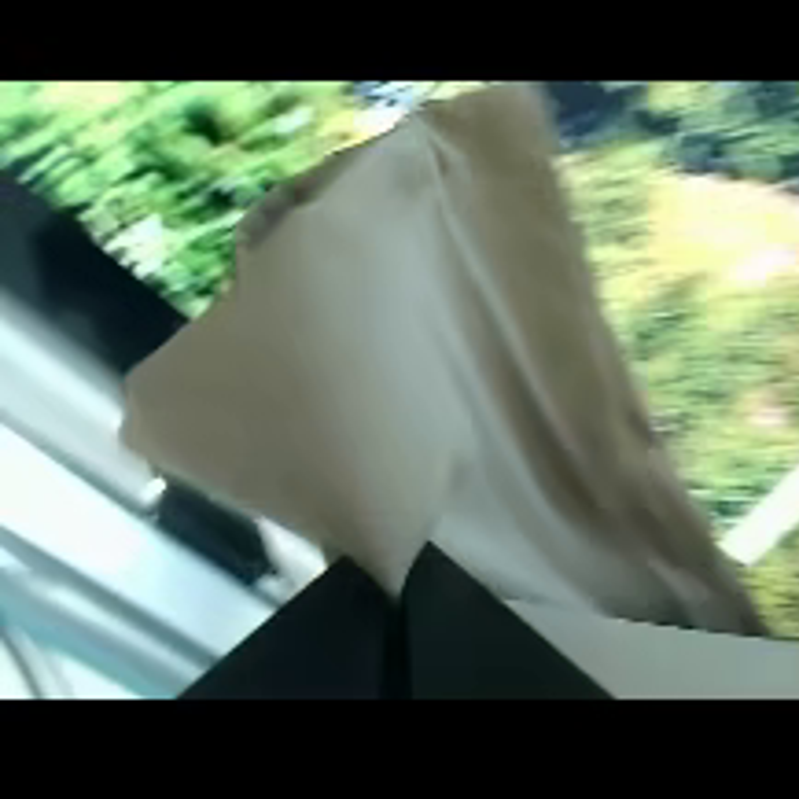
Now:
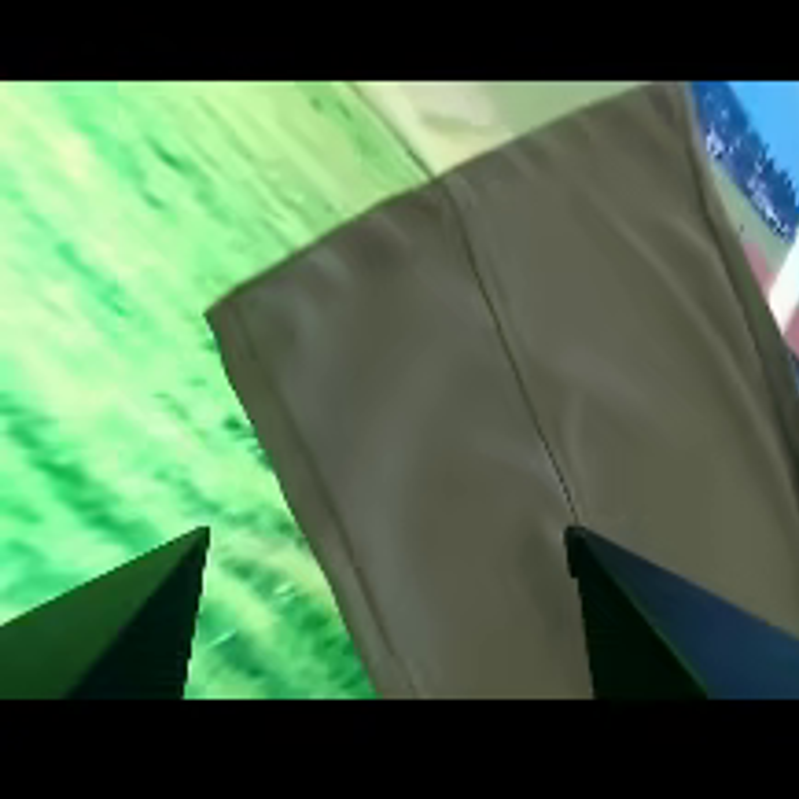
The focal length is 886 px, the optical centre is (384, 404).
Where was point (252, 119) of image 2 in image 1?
out of view
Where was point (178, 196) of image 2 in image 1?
out of view
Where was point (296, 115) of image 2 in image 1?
out of view
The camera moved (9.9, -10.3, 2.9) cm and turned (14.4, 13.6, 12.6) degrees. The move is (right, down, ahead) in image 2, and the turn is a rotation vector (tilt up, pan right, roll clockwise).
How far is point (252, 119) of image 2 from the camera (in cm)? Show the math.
Same point in image 1: out of view, so can't triangulate
Estimated depth ≈ 29.5 cm
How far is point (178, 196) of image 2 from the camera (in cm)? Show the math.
Same point in image 1: out of view, so can't triangulate
Estimated depth ≈ 28.4 cm
